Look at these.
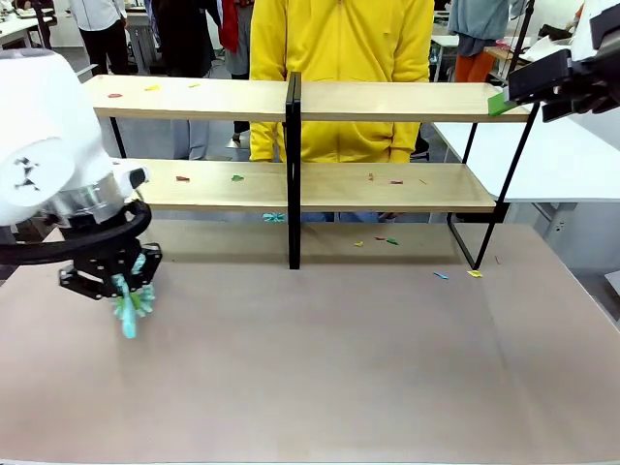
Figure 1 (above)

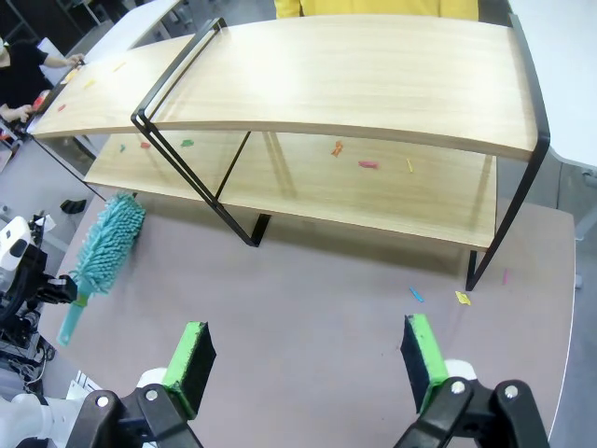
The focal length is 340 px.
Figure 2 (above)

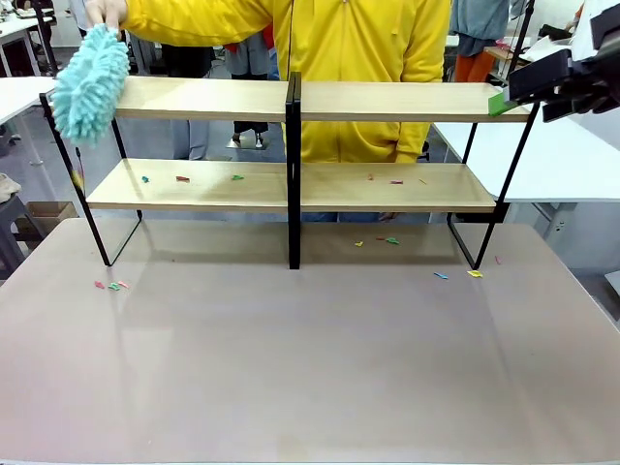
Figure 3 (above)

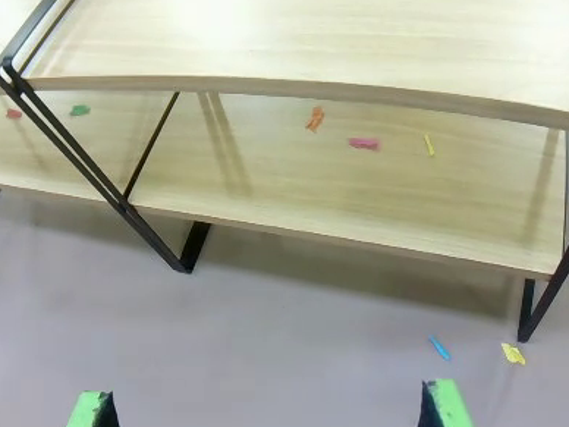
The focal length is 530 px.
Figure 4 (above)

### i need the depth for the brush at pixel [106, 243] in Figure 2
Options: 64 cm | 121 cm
64 cm

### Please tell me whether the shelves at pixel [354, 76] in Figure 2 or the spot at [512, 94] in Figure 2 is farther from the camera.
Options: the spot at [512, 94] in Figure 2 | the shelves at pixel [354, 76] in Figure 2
the shelves at pixel [354, 76] in Figure 2

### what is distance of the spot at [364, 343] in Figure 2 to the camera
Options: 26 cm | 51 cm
51 cm

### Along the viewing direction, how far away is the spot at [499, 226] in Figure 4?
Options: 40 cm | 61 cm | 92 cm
40 cm

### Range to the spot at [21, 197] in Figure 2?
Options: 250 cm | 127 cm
250 cm

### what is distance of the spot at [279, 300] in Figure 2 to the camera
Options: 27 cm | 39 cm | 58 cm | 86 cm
58 cm

